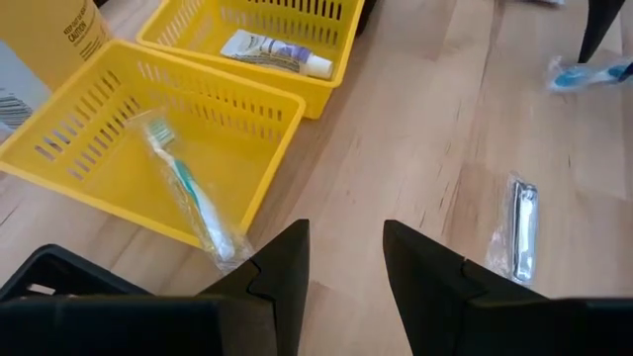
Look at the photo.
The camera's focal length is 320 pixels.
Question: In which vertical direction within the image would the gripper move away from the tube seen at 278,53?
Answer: Down

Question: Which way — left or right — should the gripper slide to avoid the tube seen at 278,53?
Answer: Right

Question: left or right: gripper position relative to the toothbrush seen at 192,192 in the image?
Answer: Right

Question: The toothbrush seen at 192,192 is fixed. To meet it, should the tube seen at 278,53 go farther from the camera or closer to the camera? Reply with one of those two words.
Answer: Closer

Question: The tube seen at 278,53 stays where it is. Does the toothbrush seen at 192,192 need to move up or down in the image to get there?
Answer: Up

